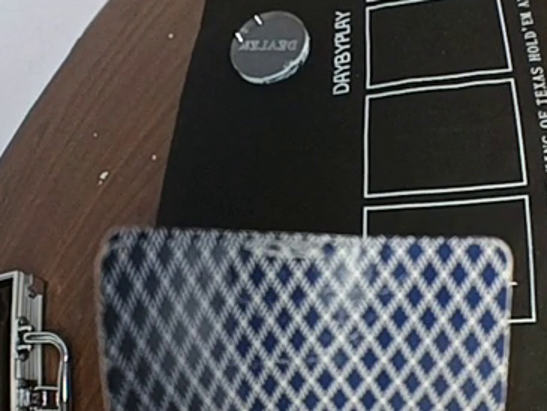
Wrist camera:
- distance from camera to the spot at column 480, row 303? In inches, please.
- approx. 2.4 in
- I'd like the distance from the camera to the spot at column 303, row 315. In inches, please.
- approx. 2.4 in
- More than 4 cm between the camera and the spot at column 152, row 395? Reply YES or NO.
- YES
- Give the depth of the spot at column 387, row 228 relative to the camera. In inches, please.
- approx. 11.1 in
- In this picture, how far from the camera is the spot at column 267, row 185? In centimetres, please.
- approx. 32.6 cm
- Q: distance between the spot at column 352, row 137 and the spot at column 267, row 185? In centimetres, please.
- approx. 6.3 cm
